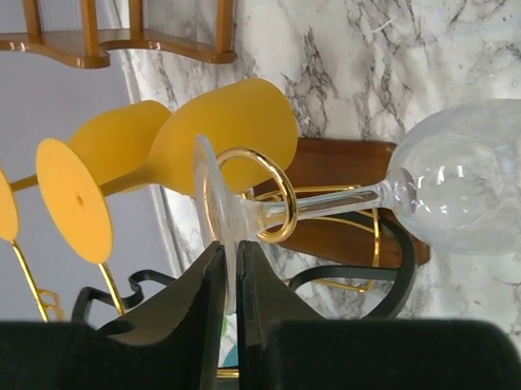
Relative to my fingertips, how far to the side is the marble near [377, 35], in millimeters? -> right by 119
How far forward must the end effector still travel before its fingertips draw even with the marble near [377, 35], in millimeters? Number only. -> 262
